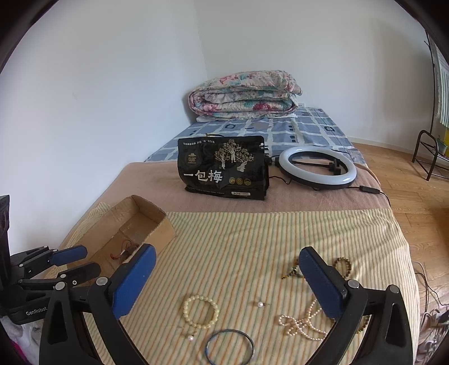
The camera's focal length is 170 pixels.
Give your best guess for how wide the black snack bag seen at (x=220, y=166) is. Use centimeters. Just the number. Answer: 15.0
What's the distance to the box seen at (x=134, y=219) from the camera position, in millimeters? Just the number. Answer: 413
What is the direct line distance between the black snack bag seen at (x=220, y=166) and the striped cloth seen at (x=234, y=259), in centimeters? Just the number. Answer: 22.5
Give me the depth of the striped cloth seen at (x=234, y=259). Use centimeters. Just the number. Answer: 29.9
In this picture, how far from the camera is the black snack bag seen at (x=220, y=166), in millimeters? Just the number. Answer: 421
